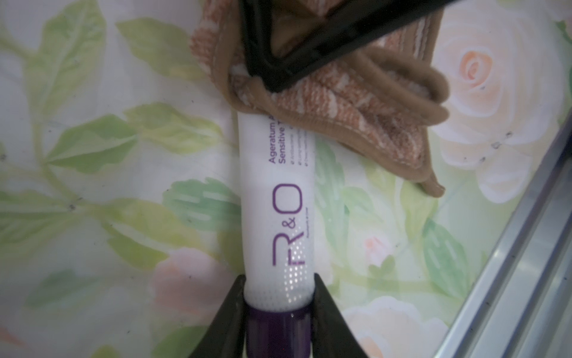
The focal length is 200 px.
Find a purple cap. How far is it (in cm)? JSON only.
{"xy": [278, 332], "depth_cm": 7.1}
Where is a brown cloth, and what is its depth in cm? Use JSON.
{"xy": [368, 101], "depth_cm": 8.1}
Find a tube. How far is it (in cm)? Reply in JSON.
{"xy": [277, 146], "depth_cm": 8.5}
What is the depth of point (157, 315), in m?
0.09
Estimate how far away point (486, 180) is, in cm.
13.0
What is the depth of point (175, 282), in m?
0.09
